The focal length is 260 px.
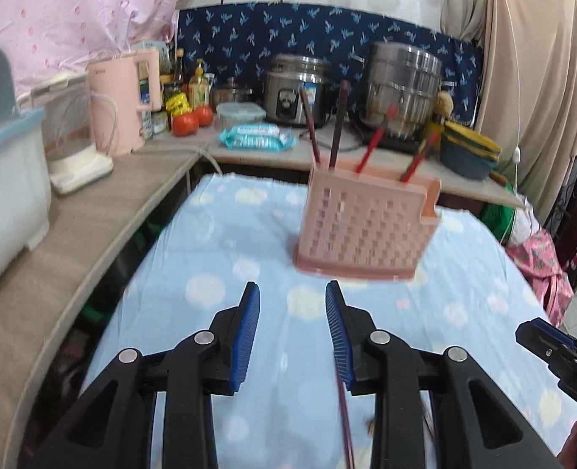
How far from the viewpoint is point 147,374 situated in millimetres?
64

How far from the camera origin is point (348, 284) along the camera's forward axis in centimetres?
34.0

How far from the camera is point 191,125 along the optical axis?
0.703 m

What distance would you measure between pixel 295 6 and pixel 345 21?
222mm

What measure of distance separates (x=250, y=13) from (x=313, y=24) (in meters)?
0.276

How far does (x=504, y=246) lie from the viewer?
0.785 meters

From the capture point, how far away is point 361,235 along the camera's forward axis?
0.313m

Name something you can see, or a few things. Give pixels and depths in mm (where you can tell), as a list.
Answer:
- rice cooker [293,88]
- counter [252,157]: 617 mm
- pink kettle [124,101]: 445 mm
- pink perforated utensil basket [365,226]: 305 mm
- dark chopstick [346,433]: 186 mm
- steel steamer pot [406,88]: 660 mm

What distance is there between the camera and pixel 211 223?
0.402 metres

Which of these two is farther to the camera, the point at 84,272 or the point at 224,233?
the point at 224,233

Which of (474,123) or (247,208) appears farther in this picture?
(474,123)

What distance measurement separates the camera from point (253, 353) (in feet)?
0.809

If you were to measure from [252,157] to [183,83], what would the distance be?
0.553 meters

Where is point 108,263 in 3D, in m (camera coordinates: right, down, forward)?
(-0.226, 0.039, 0.270)

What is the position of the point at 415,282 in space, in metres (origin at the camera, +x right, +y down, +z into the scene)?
(0.190, 0.073, 0.355)

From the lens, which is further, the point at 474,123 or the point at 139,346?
the point at 474,123

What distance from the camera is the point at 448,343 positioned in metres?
0.267

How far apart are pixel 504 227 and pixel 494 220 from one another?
0.057m
